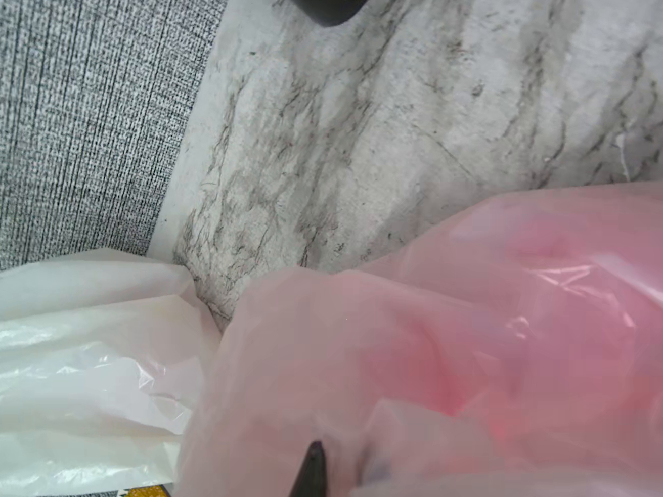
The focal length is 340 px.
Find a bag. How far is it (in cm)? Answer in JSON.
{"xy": [31, 390], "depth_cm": 25.4}
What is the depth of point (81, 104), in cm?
36.7
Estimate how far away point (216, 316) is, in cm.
34.7
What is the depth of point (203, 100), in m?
0.34
